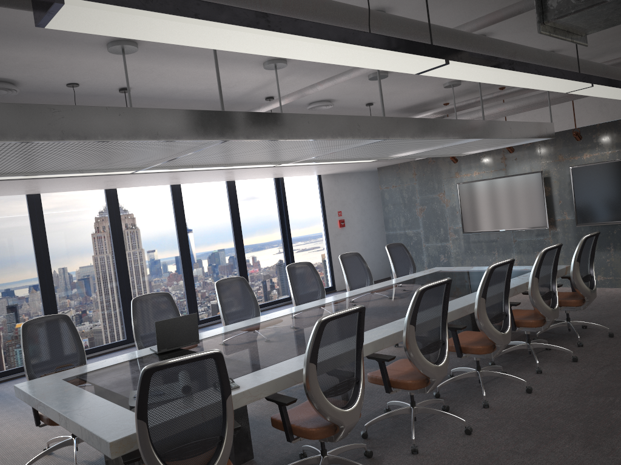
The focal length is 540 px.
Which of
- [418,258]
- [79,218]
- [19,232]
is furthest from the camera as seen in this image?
[418,258]

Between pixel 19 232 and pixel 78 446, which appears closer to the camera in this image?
pixel 78 446

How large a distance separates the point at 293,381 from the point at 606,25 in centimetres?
298

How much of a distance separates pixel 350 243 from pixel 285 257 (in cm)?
185

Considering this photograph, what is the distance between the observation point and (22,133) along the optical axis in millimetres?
2697

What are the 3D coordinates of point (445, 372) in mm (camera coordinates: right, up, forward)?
(983, -1018, 3916)

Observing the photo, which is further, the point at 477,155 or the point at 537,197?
the point at 477,155

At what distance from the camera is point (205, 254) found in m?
9.70

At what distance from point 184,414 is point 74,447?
211cm

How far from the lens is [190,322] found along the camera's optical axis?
460cm

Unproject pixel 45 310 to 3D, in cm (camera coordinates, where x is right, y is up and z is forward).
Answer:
(-387, -115, 787)

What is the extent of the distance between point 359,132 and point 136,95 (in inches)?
121

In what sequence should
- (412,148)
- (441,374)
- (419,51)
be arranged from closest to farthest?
(419,51) < (441,374) < (412,148)

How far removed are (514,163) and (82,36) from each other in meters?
7.32

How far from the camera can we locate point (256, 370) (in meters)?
3.63

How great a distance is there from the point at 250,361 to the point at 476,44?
2.86m

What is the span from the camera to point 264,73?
234 inches

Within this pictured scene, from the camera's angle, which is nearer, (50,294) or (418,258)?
(50,294)

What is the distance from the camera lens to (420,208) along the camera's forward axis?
10.8 meters

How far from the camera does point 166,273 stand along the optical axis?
9.18 m

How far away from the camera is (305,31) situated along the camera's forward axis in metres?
2.21

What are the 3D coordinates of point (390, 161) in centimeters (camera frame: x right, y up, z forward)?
(154, 136, 1027)

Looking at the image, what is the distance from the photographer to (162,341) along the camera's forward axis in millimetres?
4487
